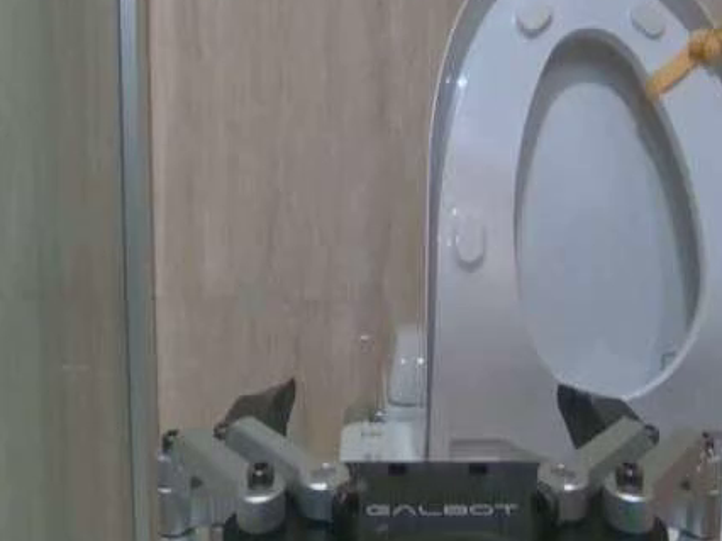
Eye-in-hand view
> Please verify whether the lens is less than 57cm from the spot at (x=249, y=267). Reply YES or NO.
NO.
> Using depth, how far is the spot at (x=209, y=31) from the spot at (x=143, y=48) in cm? Roughly is fine.
10
> Depth estimate for the spot at (x=209, y=31), please. Give it in cm. Roughly is fine.
86
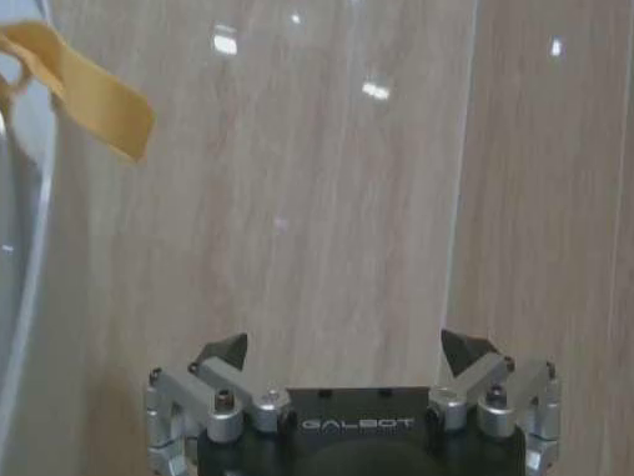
> Please verify whether the lens is less than 40cm from the spot at (x=312, y=382). Reply YES or NO.
NO.
> Using depth, how far is the spot at (x=559, y=297) from the spot at (x=130, y=292) in cm? Roughly is fine.
47
> Depth estimate for the spot at (x=240, y=28), please. Give it in cm. Roughly is fine.
52
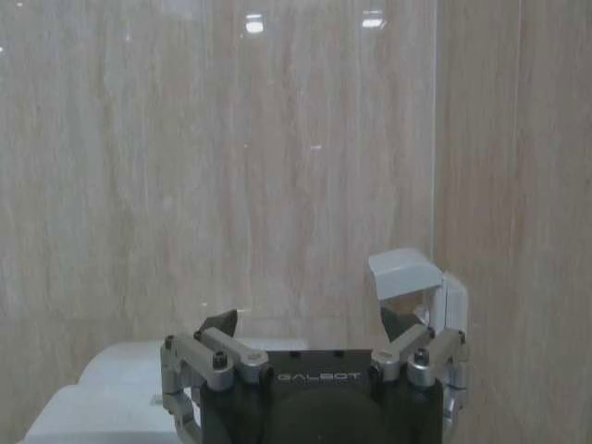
> Please verify whether the lens is less than 100cm from the spot at (x=504, y=334). Reply YES or NO.
YES.
> Using depth, how far is the spot at (x=282, y=333) from the spot at (x=15, y=336) in cm? Roughly is fine.
64
> Depth estimate for the spot at (x=23, y=123), please. Give it in cm. Roughly is fine.
66
